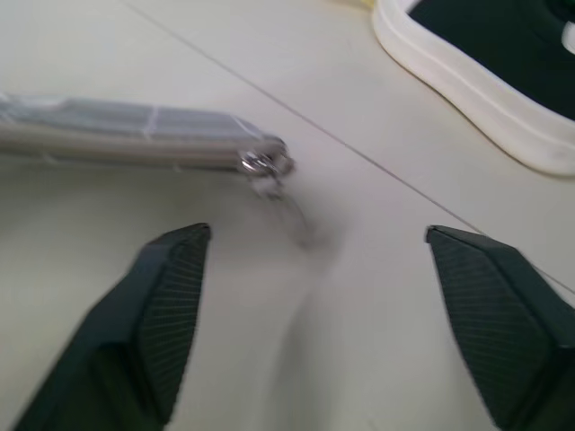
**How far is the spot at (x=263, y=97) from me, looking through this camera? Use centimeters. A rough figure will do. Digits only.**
26

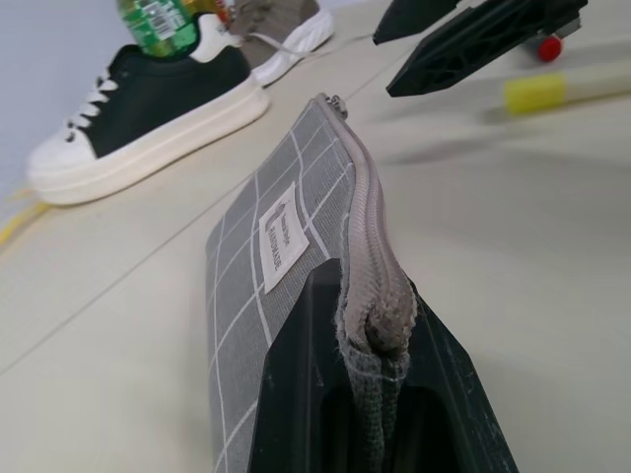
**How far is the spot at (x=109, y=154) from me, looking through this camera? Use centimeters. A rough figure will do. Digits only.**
37

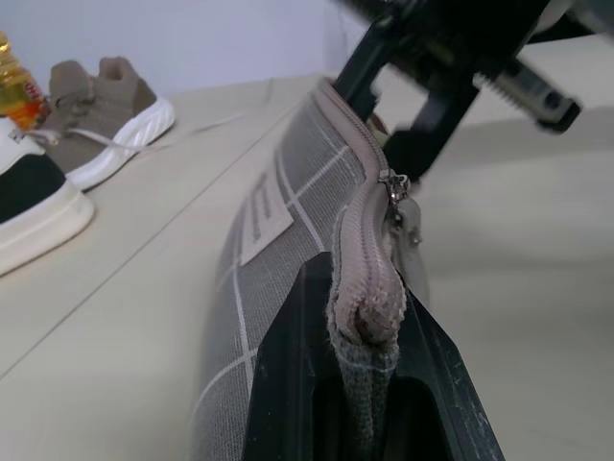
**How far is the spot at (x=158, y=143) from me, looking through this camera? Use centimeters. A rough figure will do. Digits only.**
49

